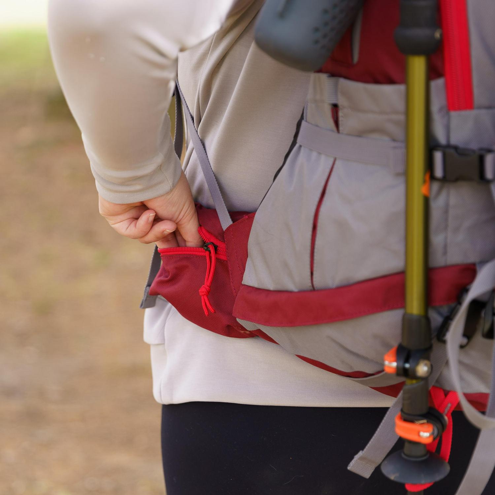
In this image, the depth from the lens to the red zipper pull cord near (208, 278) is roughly 951 millimetres.
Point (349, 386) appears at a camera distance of 905 millimetres.
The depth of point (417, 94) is 757 millimetres.
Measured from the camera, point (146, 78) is 821 millimetres away.
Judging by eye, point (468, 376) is 810 millimetres from the camera.
